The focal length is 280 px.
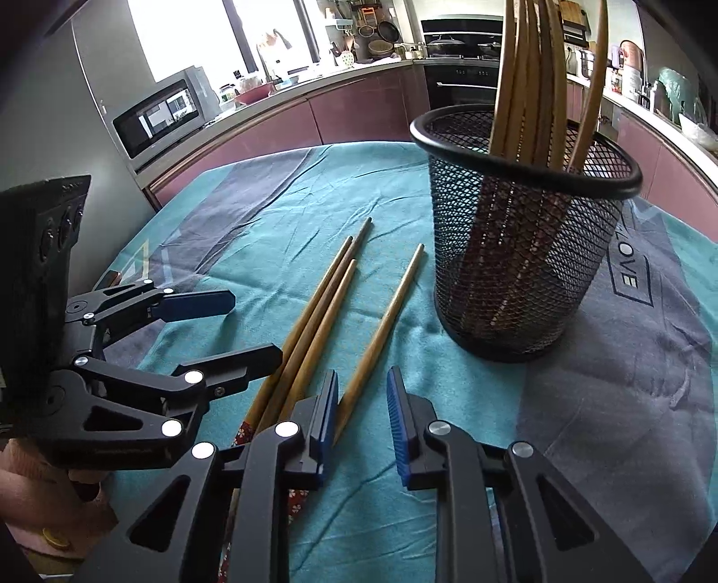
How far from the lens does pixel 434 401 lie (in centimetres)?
11.6

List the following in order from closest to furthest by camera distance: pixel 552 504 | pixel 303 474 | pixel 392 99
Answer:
pixel 552 504, pixel 303 474, pixel 392 99

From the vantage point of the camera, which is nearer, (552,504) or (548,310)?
(552,504)

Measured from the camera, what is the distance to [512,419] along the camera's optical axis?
10.1 centimetres

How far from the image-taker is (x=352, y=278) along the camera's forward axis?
0.571 feet

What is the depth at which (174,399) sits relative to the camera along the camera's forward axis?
0.277 ft

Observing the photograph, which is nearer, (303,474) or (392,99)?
(303,474)

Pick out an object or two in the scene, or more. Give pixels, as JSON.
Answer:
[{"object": "microwave", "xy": [162, 112]}]

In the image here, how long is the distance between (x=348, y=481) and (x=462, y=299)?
0.304 feet

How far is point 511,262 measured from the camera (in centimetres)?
7.9

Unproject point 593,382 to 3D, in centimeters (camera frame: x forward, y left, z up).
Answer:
(9.6, -11.4, -3.6)

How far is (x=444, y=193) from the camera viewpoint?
0.084 meters

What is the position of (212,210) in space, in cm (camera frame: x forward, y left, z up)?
(30.3, 19.2, 13.0)

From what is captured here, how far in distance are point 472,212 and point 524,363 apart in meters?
0.080

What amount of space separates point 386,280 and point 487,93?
7.278 feet

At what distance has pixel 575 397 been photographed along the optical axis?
0.096 m

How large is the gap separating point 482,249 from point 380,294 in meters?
0.082

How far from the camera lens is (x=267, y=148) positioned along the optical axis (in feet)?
2.542
